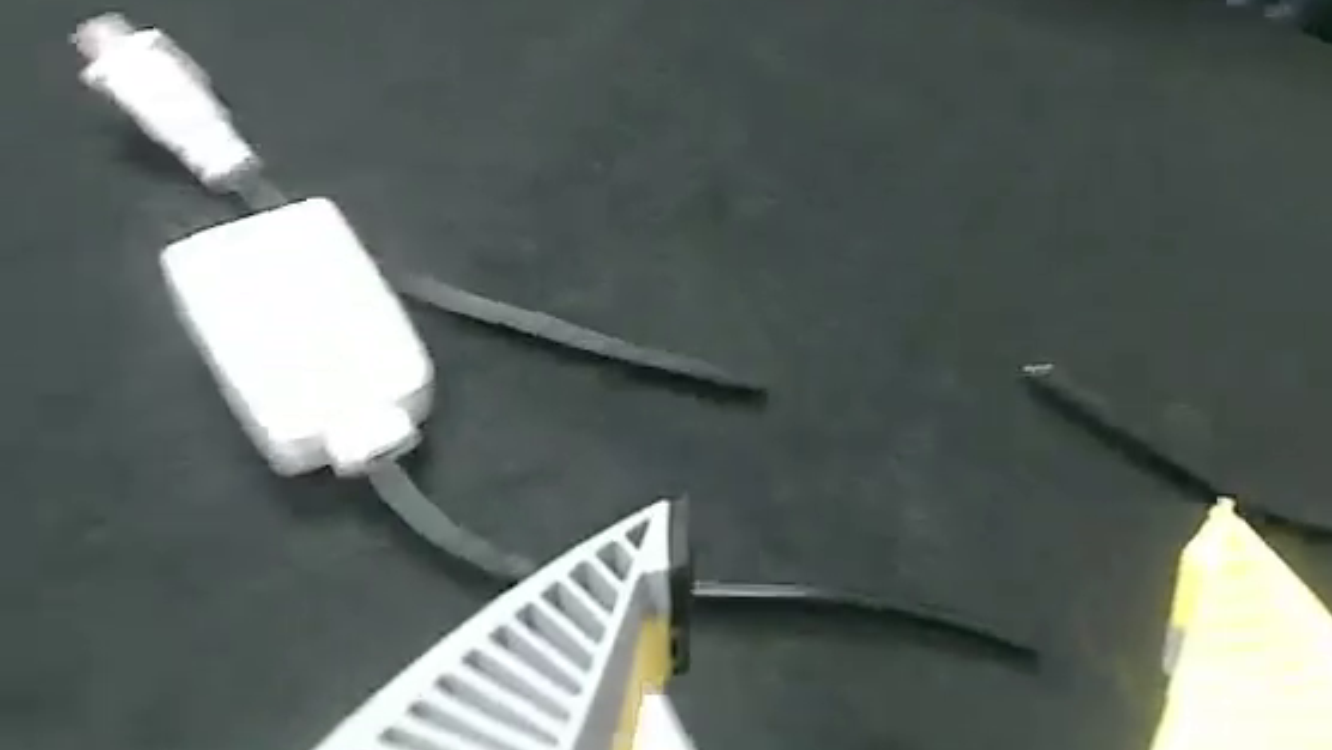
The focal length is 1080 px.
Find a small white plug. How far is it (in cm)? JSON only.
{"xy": [159, 85], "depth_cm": 23.7}
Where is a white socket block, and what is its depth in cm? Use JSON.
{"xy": [291, 336], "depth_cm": 19.7}
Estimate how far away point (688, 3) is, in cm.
30.4
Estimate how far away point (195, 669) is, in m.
0.17
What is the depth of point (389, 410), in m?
0.19
